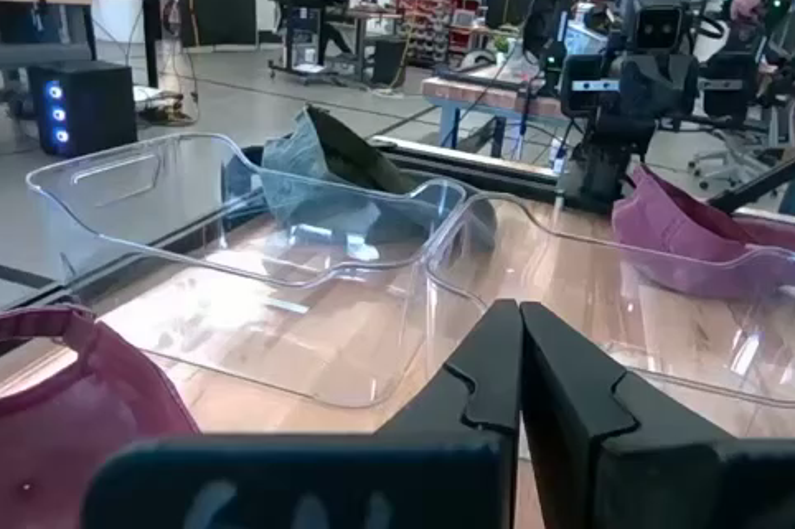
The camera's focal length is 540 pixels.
Am I, at my fingertips, closer than 4.3 in to the maroon cloth at 33,439? Reply YES or NO.
Answer:
NO
Am I, at my fingertips, closer than 40 in to the tray at 777,358? Reply YES or NO.
Answer:
YES
